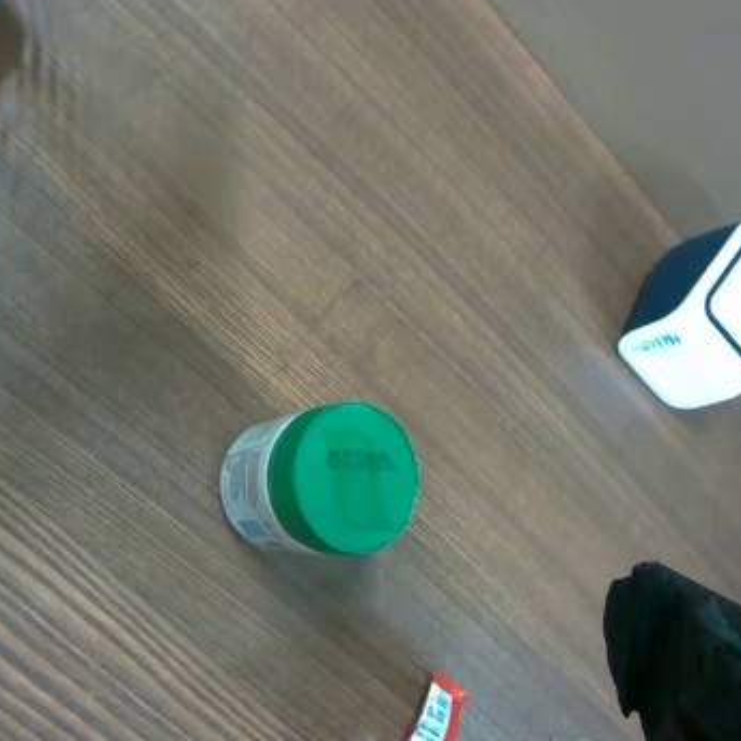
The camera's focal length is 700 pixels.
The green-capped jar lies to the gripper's right.
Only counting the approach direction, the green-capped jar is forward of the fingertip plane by 17.4 centimetres.
